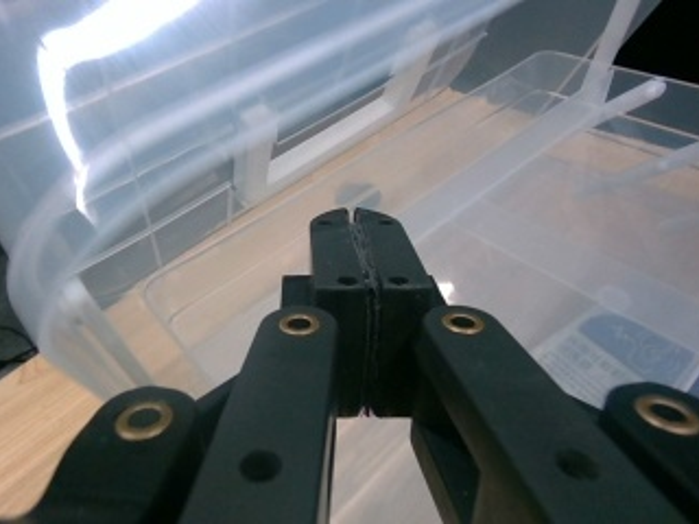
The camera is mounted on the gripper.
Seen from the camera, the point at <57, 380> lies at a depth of 14.8 inches.
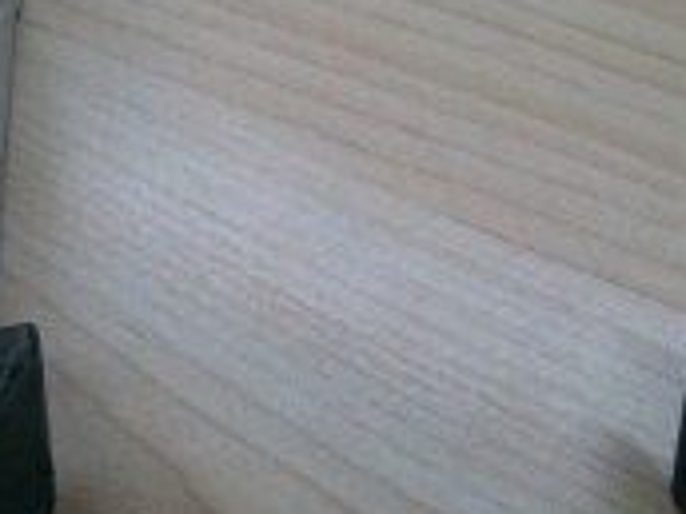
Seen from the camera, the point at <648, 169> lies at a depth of 5.2 inches.
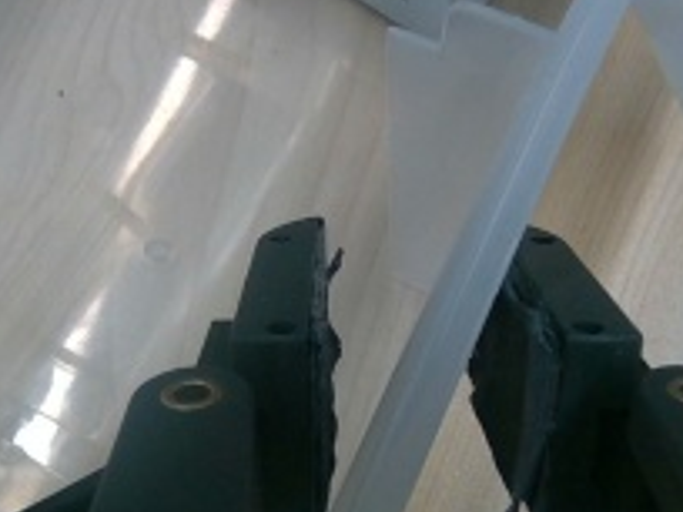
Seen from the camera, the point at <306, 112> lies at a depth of 7.5 inches.
